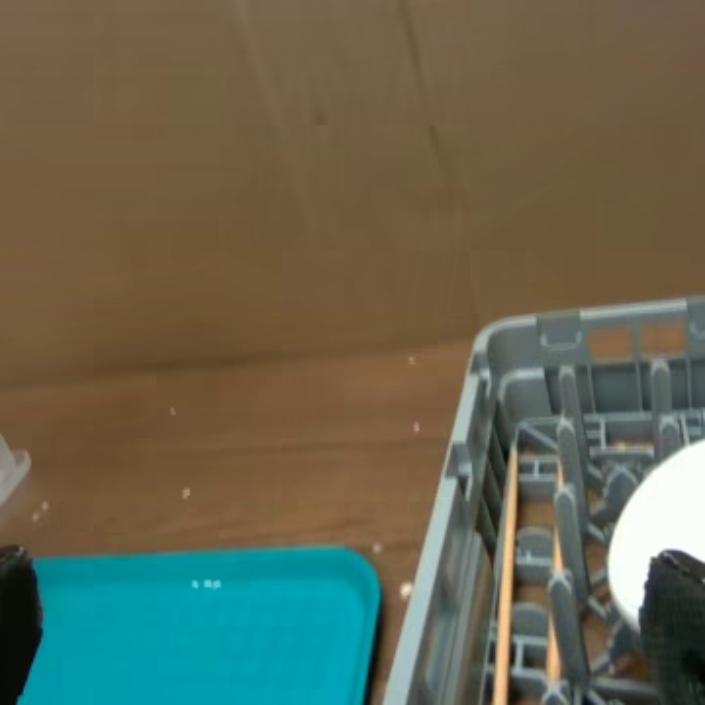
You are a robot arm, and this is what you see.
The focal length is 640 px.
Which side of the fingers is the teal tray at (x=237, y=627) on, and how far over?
Maybe 6.8 cm left.
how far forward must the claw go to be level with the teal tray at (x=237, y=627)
Approximately 23.2 cm.
